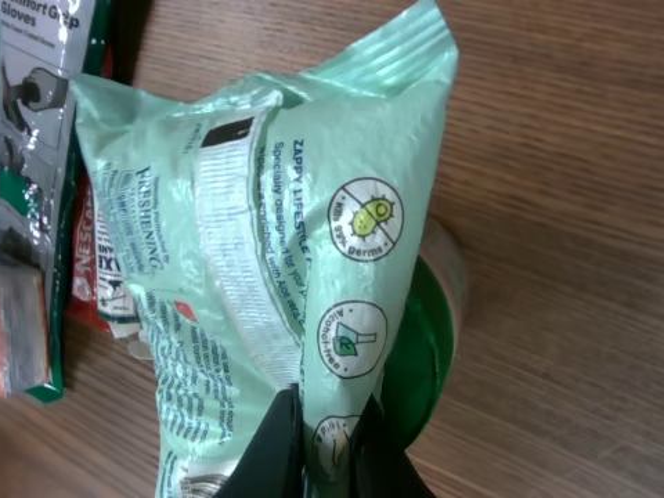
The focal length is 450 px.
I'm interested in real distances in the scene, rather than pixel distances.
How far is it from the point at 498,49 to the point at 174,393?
15.4 cm

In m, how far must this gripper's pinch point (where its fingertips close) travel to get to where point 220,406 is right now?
0.02

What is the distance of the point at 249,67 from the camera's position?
0.20m

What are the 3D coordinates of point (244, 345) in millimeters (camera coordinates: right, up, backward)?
(-17, -19, -89)

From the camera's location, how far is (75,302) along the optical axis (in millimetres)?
248

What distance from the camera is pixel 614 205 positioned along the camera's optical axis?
15.8cm

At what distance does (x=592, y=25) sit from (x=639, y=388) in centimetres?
13.1

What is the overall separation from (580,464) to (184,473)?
158 mm

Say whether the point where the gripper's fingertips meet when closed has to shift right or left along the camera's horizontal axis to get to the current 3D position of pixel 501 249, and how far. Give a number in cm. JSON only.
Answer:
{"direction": "right", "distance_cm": 6.7}

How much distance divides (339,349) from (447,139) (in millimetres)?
123

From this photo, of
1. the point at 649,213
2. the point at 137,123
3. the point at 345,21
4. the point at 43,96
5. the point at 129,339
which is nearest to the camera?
the point at 137,123

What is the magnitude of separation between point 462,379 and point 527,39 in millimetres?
134

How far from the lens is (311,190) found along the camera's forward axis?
7.3 cm

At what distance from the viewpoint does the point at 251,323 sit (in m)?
0.09

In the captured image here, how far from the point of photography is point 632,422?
0.558 feet

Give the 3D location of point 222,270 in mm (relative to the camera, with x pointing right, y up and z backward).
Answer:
(-21, -4, -84)

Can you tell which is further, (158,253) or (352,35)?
(352,35)

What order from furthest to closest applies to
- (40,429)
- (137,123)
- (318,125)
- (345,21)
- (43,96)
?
(40,429) > (43,96) > (345,21) > (137,123) > (318,125)

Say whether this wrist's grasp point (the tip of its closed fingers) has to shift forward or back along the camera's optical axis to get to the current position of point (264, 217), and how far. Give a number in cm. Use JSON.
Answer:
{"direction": "back", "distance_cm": 1.8}

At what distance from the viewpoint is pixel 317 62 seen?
0.18 m

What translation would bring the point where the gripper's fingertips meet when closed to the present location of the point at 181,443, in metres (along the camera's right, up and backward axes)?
(-0.034, -0.011, -0.010)

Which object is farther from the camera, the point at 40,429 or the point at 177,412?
the point at 40,429

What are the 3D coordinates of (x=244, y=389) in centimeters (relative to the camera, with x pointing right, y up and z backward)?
(-1.8, -2.9, -9.3)

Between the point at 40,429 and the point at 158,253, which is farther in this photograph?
the point at 40,429

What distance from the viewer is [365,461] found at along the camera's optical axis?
64 mm

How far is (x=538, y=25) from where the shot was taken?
0.15m
